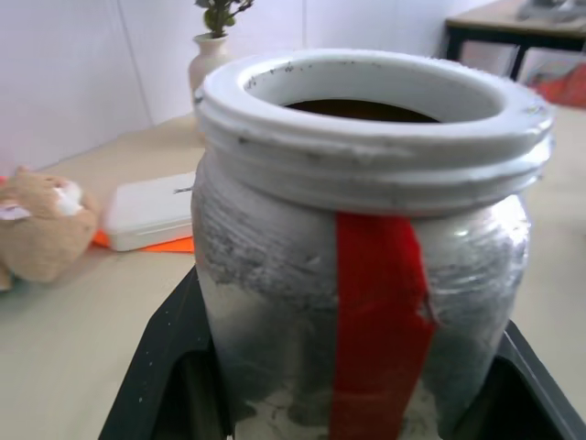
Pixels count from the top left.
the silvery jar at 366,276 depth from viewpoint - 5.8 cm.
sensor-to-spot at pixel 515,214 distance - 6.2 cm.
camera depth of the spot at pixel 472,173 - 5.4 cm.
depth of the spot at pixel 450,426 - 6.3 cm.
